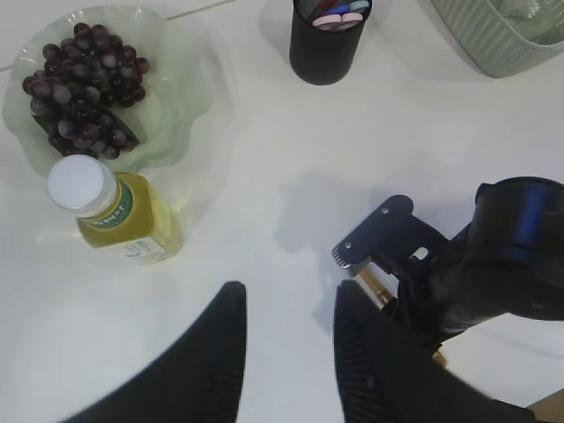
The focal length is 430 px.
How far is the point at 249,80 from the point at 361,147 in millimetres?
162

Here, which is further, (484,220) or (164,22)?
(164,22)

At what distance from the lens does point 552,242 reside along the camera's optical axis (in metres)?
0.227

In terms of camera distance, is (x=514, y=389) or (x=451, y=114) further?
(x=451, y=114)

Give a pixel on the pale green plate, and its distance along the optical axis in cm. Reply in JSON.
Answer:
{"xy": [189, 106], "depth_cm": 50.2}

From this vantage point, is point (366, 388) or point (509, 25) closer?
point (366, 388)

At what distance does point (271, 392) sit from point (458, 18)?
483 mm

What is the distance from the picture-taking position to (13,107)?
0.463 m

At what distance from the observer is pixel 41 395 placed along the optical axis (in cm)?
43.9

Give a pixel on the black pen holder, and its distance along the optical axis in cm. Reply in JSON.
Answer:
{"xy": [328, 45], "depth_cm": 45.5}

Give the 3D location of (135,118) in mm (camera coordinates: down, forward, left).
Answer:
(-93, 518, 175)

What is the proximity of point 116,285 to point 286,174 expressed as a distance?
0.733ft

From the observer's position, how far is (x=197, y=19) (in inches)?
22.11

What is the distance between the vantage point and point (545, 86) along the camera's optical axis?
0.551 meters

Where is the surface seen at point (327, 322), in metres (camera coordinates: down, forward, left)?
(0.134, 0.465, -0.048)

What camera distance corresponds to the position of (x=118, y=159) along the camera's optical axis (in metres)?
0.484

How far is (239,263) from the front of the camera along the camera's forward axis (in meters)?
0.479

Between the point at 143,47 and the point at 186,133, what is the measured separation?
13.6 centimetres

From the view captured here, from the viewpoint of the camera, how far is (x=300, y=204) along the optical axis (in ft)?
1.636
